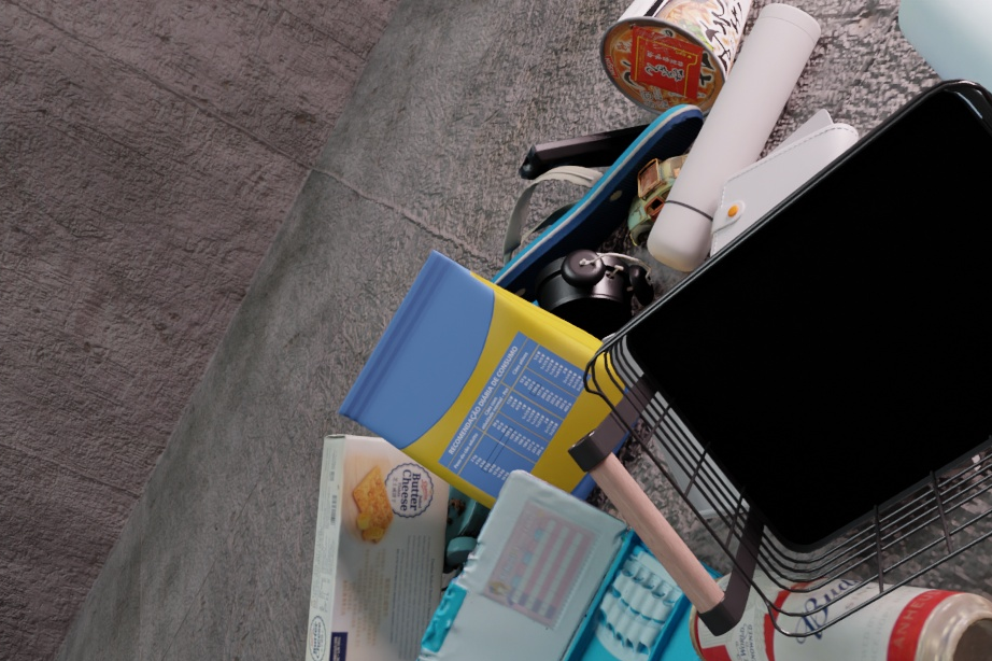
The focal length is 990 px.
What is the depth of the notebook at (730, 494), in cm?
59.6
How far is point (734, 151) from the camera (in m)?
0.789
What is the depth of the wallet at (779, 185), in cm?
73.8
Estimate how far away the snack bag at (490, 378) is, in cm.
80.2
